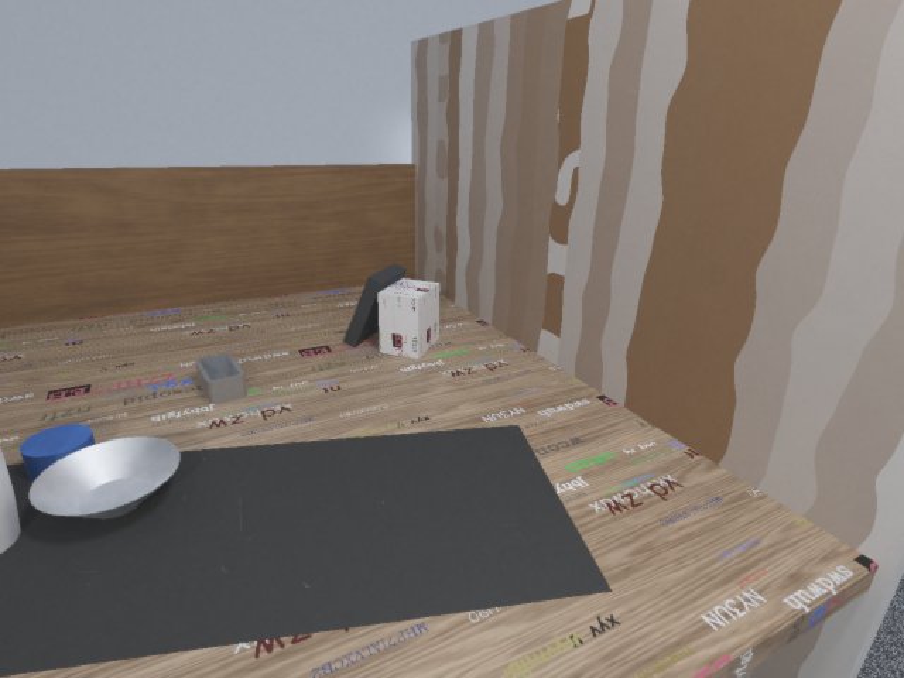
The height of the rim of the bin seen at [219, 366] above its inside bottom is 2.3 cm.
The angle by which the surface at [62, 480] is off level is 43 degrees.
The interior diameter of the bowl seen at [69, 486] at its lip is 10.5 cm.
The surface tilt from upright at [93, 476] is 47 degrees.
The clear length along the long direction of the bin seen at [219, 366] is 6.8 cm.
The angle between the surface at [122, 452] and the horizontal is 43 degrees.
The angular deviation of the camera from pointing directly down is 68 degrees.
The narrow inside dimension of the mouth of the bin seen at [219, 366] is 3.2 cm.
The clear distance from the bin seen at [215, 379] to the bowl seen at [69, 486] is 12.0 cm.
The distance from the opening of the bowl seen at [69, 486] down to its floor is 2.5 cm.
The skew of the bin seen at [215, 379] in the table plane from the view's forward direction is 35 degrees.
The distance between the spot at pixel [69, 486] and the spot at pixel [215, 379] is 22.9 cm.
